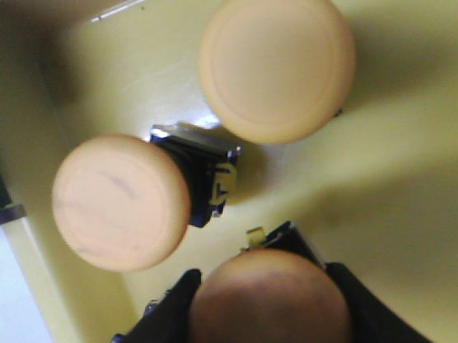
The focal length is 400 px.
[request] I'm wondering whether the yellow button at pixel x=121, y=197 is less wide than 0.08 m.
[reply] Yes.
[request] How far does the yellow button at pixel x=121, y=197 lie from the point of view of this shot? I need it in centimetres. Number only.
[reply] 10.7
